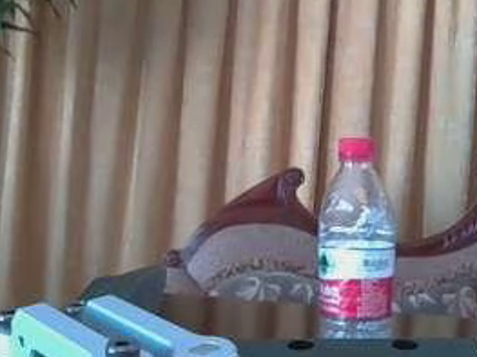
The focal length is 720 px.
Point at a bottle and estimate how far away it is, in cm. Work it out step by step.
Pixel: (354, 234)
Edge pixels: (318, 238), (396, 238)
Span in pixels = 396 - 318 = 78 px
Physical span ≈ 6.5 cm
Distance from the camera = focal length * physical span / span in pixels = 720 * 6.5 / 78 = 60.0 cm
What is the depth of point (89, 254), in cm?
257.9
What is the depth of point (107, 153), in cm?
258.5
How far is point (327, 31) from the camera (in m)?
2.587
